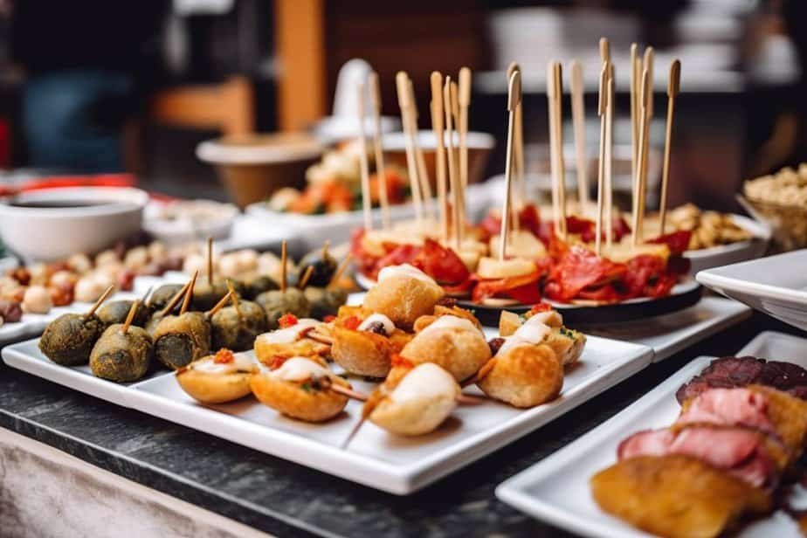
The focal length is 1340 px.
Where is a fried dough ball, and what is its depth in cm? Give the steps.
Position in the image: (300, 390)
Edges: (250, 381), (347, 399)
Apparent span = sqrt((347 - 250)**2 + (399 - 381)**2) = 99 px
Physical span ~ 5.1 cm
Depth = focal length * physical span / apparent span = 1340 * 5.1 / 99 = 69.0 cm
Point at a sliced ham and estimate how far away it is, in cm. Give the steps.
Position in the image: (728, 410)
Edges: (686, 408), (767, 410)
Apparent span = sqrt((767 - 686)**2 + (410 - 408)**2) = 81 px
Physical span ~ 3.9 cm
Depth = focal length * physical span / apparent span = 1340 * 3.9 / 81 = 64.5 cm
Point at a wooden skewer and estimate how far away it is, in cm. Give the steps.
Position in the image: (602, 158)
Edges: (598, 254), (605, 62)
Apparent span = sqrt((605 - 598)**2 + (254 - 62)**2) = 192 px
Physical span ~ 11.6 cm
Depth = focal length * physical span / apparent span = 1340 * 11.6 / 192 = 81.0 cm
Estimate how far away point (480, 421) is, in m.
0.702
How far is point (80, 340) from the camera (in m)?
0.784
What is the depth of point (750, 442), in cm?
62.1
